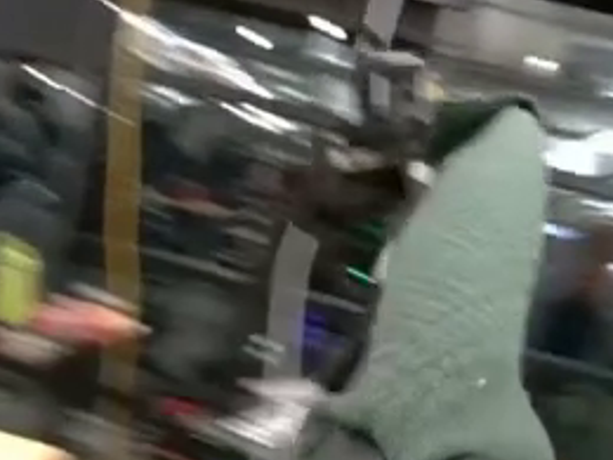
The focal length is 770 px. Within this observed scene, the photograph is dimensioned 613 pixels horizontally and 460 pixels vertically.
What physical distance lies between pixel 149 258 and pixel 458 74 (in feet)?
4.571

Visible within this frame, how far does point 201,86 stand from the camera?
3.000 meters

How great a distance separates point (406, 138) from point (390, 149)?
1.4 cm

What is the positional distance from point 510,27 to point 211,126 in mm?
1171

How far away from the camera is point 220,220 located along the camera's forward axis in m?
3.011

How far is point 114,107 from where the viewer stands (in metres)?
2.950

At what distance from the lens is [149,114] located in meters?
3.033

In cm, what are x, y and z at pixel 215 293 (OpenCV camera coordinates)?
(-36.0, 25.5, 300.3)

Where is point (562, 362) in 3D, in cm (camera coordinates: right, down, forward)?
(102.9, 53.4, 304.2)

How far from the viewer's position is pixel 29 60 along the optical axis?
2928 millimetres

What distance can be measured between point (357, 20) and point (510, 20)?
22.12 inches

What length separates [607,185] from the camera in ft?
9.697

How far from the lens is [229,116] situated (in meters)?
2.995

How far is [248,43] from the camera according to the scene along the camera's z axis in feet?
9.712

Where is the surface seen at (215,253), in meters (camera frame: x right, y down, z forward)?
(-0.359, 0.098, 3.010)

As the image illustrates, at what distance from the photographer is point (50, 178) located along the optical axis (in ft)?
9.711
